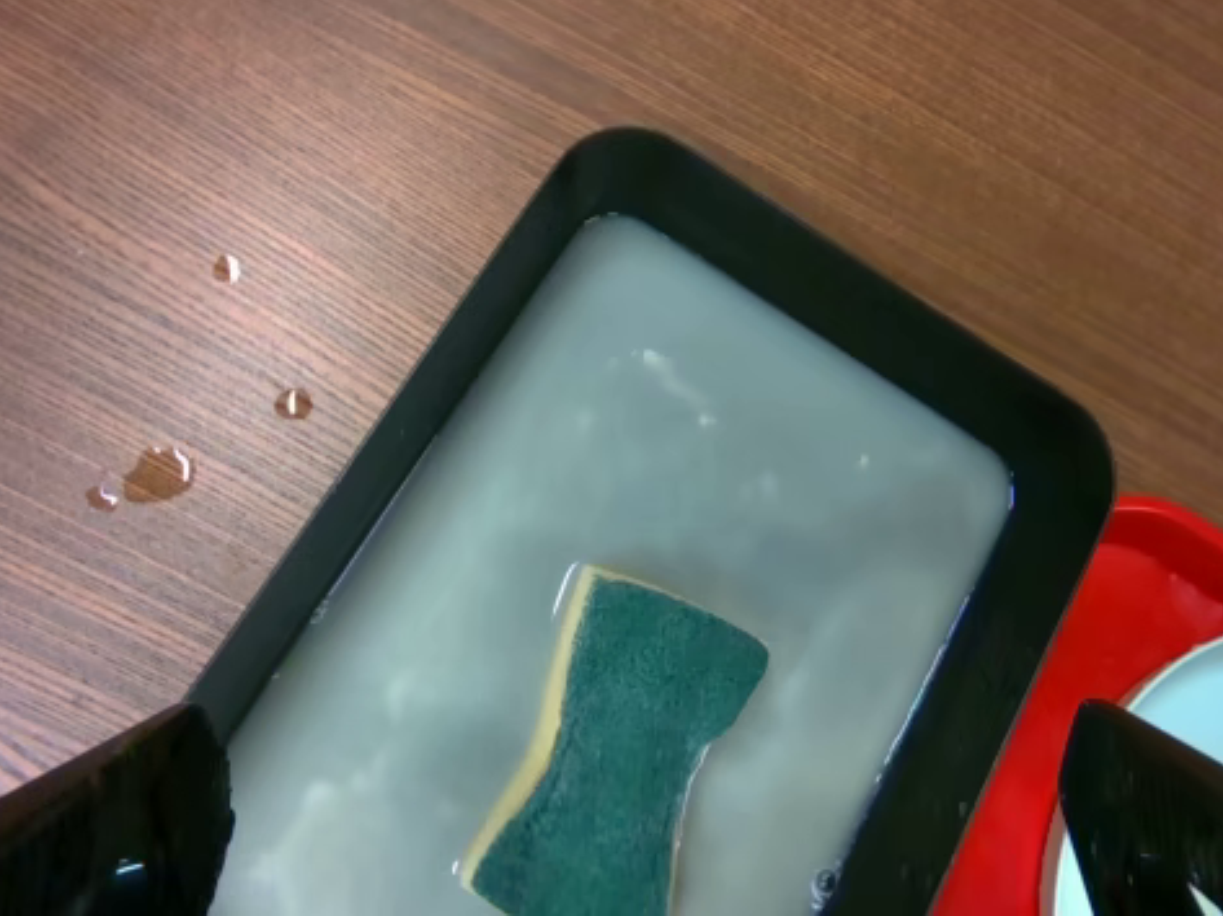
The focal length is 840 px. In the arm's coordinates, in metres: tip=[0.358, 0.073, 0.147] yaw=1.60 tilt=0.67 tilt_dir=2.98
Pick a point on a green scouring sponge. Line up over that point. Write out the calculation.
Green scouring sponge: at (658, 668)
Spot straight below the gripper: (566, 676)
Gap right in the image ~ 0.024 m
Gap up in the image ~ 0.002 m
Image right, in the arm's axes = (cos(yaw), sin(yaw)) = (cos(1.60), sin(1.60)) = (-0.029, 1.000)
Image up, in the arm's axes = (-sin(yaw), cos(yaw)) = (-1.000, -0.029)
Move = gap right * image right + gap up * image up = 0.024 * (-0.029, 1.000) + 0.002 * (-1.000, -0.029) = (-0.003, 0.024) m
New position = tip + move = (0.358, 0.073) + (-0.003, 0.024) = (0.355, 0.097) m
Length of the move = sqrt((-0.003)**2 + 0.024**2) = 0.024 m
Lined up before the move (within 0.02 m)? 0.024 >= 0.02, so no
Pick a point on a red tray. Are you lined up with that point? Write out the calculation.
Red tray: at (1180, 588)
Spot straight below the gripper: (566, 676)
Gap right in the image ~ 0.209 m
Gap up in the image ~ 0.027 m
Image right, in the arm's axes = (cos(yaw), sin(yaw)) = (cos(1.60), sin(1.60)) = (-0.029, 1.000)
Image up, in the arm's axes = (-sin(yaw), cos(yaw)) = (-1.000, -0.029)
Move = gap right * image right + gap up * image up = 0.209 * (-0.029, 1.000) + 0.027 * (-1.000, -0.029) = (-0.033, 0.208) m
New position = tip + move = (0.358, 0.073) + (-0.033, 0.208) = (0.325, 0.281) m
Length of the move = sqrt((-0.033)**2 + 0.208**2) = 0.211 m
Lined up (within 0.02 m)? 0.211 >= 0.02, so no
